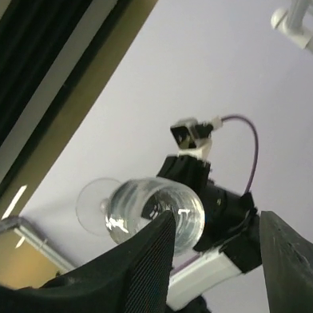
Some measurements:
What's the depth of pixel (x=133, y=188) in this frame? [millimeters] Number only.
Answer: 293
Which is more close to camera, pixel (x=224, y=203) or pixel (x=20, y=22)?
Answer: pixel (x=224, y=203)
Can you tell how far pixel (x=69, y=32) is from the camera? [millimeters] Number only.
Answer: 2687
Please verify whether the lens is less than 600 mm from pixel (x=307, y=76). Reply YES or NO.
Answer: NO.
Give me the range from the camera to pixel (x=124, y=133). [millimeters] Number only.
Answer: 1052
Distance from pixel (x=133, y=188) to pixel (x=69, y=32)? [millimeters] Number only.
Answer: 2634
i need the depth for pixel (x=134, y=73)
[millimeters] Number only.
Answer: 1024
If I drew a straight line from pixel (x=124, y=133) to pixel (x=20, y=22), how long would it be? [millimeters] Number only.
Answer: 1581
